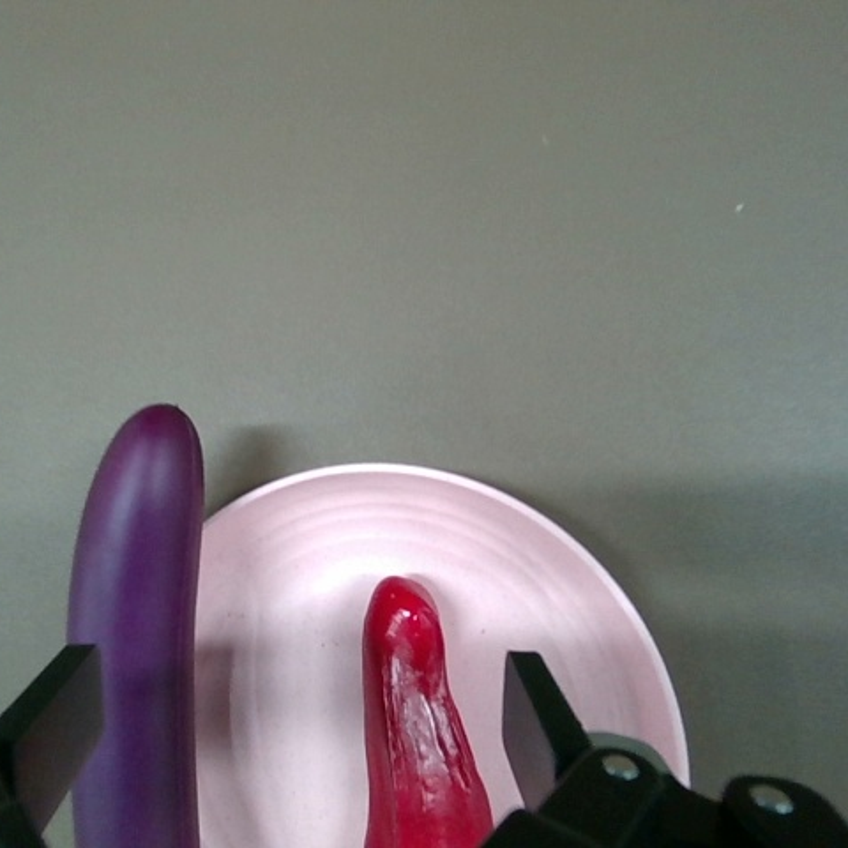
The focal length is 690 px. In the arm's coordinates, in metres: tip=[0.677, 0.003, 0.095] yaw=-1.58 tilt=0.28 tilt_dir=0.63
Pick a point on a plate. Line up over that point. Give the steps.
Plate: at (295, 555)
Going straight down, the gripper lands at: (356, 637)
Gap right in the image ≈ -0.024 m
Gap up in the image ≈ 0.028 m
Image right, in the arm's axes = (cos(yaw), sin(yaw)) = (cos(-1.58), sin(-1.58)) = (-0.009, -1.000)
Image up, in the arm's axes = (-sin(yaw), cos(yaw)) = (1.000, -0.009)
Move = gap right * image right + gap up * image up = -0.024 * (-0.009, -1.000) + 0.028 * (1.000, -0.009) = (0.028, 0.024) m
New position = tip + move = (0.677, 0.003) + (0.028, 0.024) = (0.705, 0.027) m
Length of the move = sqrt(0.028^2 + 0.024^2) = 0.037 m
Lined up before the move (within 0.02 m)? 0.037 >= 0.02, so no
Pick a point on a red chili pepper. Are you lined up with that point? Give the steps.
Red chili pepper: at (430, 802)
Going straight down, the gripper lands at: (356, 637)
Gap right in the image ≈ 0.025 m
Gap up in the image ≈ -0.049 m
Image right, in the arm's axes = (cos(yaw), sin(yaw)) = (cos(-1.58), sin(-1.58)) = (-0.009, -1.000)
Image up, in the arm's axes = (-sin(yaw), cos(yaw)) = (1.000, -0.009)
Move = gap right * image right + gap up * image up = 0.025 * (-0.009, -1.000) + (-0.049) * (1.000, -0.009) = (-0.049, -0.025) m
New position = tip + move = (0.677, 0.003) + (-0.049, -0.025) = (0.628, -0.022) m
Length of the move = sqrt((-0.049)^2 + (-0.025)^2) = 0.055 m
Lined up (within 0.02 m)? 0.055 >= 0.02, so no
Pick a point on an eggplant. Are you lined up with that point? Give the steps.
Eggplant: at (135, 575)
Going straight down, the gripper lands at: (356, 637)
Gap right in the image ≈ -0.054 m
Gap up in the image ≈ 0.027 m
Image right, in the arm's axes = (cos(yaw), sin(yaw)) = (cos(-1.58), sin(-1.58)) = (-0.009, -1.000)
Image up, in the arm's axes = (-sin(yaw), cos(yaw)) = (1.000, -0.009)
Move = gap right * image right + gap up * image up = -0.054 * (-0.009, -1.000) + 0.027 * (1.000, -0.009) = (0.027, 0.054) m
New position = tip + move = (0.677, 0.003) + (0.027, 0.054) = (0.704, 0.057) m
Length of the move = sqrt(0.027^2 + 0.054^2) = 0.060 m
Lined up (within 0.02 m)? 0.060 >= 0.02, so no
